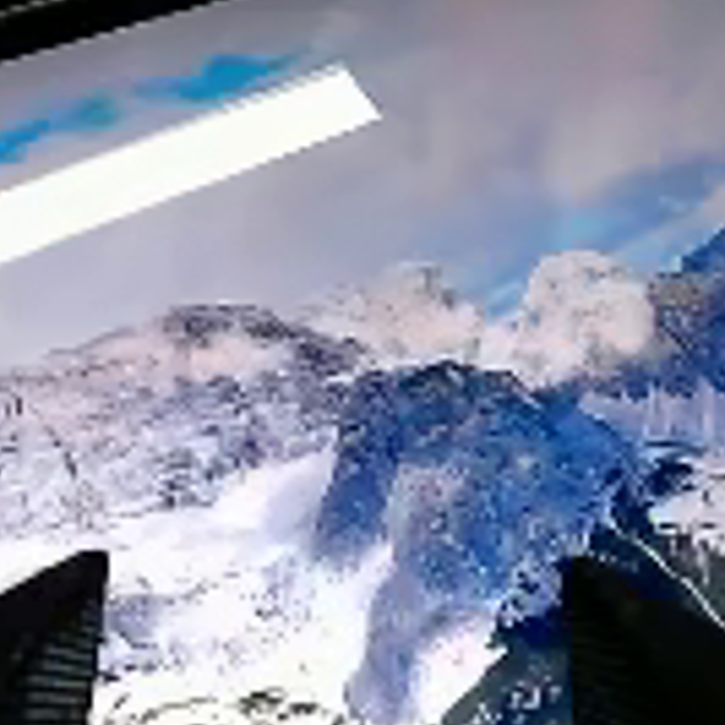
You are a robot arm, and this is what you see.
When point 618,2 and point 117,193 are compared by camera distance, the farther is point 618,2.
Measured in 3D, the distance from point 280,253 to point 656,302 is 229 millimeters.
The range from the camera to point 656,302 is 803 millimeters.
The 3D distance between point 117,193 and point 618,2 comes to 434 millimeters.
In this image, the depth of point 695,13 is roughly 1017 millimeters.
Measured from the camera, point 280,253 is 806 millimeters away.
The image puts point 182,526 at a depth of 671 millimeters.
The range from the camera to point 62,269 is 780 millimeters.
